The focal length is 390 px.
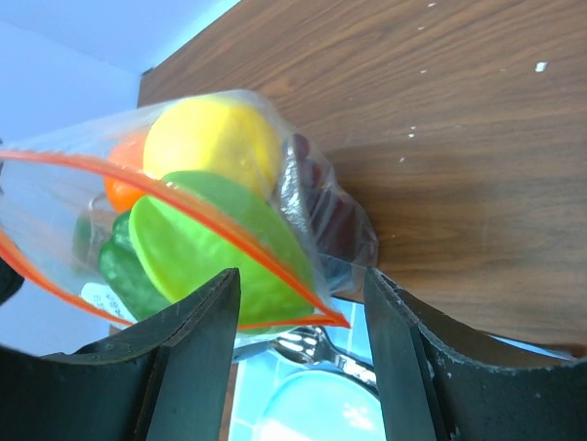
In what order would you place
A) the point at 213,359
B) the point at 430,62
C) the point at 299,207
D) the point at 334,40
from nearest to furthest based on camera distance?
the point at 213,359, the point at 299,207, the point at 430,62, the point at 334,40

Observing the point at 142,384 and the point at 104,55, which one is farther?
the point at 104,55

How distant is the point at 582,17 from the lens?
22.5 centimetres

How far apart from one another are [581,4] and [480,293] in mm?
185

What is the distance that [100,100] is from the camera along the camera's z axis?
803 mm

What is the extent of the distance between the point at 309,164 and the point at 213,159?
0.269 feet

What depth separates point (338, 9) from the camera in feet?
1.270

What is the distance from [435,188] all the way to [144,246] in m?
0.205

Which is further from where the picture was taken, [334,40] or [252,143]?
[334,40]

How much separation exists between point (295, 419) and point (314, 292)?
0.219 metres

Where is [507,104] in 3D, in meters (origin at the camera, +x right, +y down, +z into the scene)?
(0.142, -0.077, 0.250)

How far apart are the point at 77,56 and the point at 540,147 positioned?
846 millimetres

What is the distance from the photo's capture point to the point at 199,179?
184 mm

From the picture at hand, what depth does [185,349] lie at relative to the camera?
8.2 cm

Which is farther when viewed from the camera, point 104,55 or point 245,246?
point 104,55

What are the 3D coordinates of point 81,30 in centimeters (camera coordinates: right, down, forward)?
(-38.1, -34.0, 70.2)

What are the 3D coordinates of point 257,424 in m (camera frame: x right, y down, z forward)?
(-0.036, 0.202, 0.375)

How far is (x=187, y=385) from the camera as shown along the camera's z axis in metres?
0.082

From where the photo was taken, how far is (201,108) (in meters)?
0.209

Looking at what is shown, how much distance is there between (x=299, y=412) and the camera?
0.337m

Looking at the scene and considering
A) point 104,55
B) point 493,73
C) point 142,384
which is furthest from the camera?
point 104,55

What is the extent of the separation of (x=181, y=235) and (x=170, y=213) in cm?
1.1

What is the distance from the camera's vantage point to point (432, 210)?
279 mm
